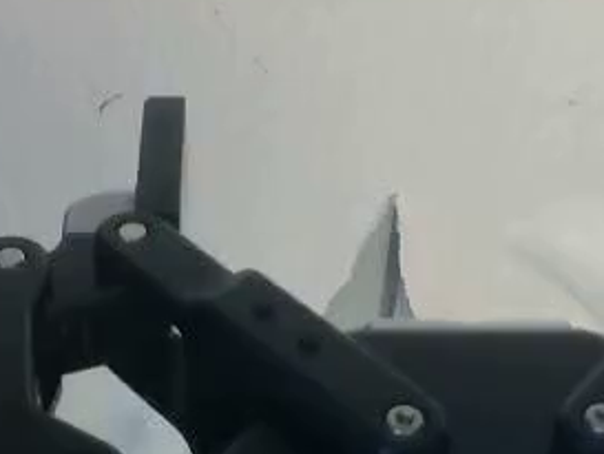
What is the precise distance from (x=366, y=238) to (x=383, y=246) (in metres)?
0.011

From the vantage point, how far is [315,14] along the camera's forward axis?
627 mm

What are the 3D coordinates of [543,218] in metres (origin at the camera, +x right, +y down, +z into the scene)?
(0.126, -0.004, 0.711)

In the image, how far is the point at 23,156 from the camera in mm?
688

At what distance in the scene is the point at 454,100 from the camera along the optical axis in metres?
0.661

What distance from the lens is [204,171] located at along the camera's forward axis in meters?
0.693

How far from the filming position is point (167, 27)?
633 millimetres

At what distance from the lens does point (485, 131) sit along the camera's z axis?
0.673 metres

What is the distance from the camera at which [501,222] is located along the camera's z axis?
71.4cm

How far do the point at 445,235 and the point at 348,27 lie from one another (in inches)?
5.59

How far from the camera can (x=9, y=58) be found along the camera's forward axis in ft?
2.118

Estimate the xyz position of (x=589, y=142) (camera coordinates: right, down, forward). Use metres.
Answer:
(0.142, -0.041, 0.677)

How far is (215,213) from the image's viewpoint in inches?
28.03

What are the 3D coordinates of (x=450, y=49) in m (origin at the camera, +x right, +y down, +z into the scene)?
(0.069, -0.083, 0.640)
